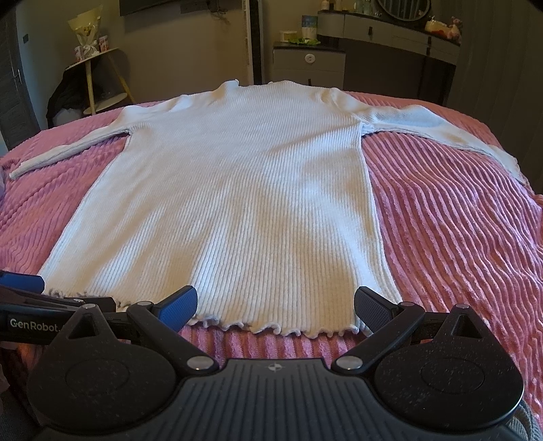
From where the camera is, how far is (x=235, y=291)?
0.667 ft

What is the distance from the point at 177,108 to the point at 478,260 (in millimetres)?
598

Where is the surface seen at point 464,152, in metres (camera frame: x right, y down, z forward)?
(0.319, -0.134, 0.332)

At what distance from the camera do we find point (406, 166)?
1.067 feet

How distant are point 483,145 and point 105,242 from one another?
0.640 m

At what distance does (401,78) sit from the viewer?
1.466 m

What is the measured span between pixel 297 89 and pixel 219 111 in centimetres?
18.9

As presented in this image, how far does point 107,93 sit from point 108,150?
1.871m

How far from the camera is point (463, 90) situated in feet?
3.283

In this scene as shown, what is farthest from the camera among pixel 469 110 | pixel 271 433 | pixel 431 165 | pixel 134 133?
pixel 469 110

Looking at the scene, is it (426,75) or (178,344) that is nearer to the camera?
(178,344)

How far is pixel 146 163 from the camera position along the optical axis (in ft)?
1.115

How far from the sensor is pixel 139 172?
0.326m

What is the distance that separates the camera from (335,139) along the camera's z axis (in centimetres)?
36.3

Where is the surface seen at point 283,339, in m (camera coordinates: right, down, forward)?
(0.004, 0.080, 0.176)

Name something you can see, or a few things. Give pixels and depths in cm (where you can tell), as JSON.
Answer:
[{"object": "bedside cabinet", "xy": [309, 64], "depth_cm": 116.0}, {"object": "small round table", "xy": [95, 71]}, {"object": "dresser", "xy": [400, 34], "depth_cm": 94.9}, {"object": "pink ribbed blanket", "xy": [457, 221], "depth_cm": 24.9}]

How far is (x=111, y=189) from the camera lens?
30.5cm

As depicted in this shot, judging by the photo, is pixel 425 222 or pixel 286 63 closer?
pixel 425 222
